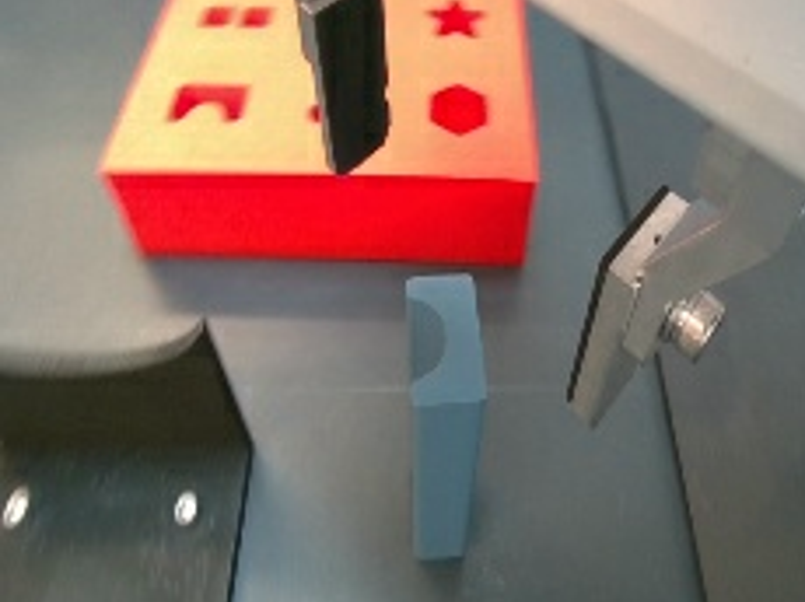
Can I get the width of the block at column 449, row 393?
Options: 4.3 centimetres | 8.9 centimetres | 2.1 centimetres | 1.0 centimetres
2.1 centimetres
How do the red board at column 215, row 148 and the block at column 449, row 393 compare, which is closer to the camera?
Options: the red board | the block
the block
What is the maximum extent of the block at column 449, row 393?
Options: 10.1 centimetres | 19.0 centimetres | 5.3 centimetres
10.1 centimetres
